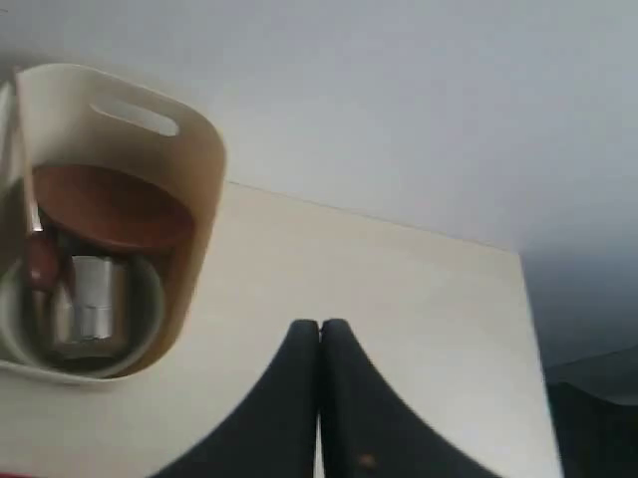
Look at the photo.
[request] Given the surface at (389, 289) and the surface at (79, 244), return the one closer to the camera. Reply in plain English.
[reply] It's the surface at (79, 244).
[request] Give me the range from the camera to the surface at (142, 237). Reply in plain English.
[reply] About 43.8 cm.
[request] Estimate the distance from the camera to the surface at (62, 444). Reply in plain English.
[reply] I'd estimate 41.8 cm.
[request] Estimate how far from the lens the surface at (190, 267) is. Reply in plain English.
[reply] Maybe 45.9 cm.
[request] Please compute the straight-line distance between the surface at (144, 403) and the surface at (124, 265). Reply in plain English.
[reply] roughly 12.9 cm
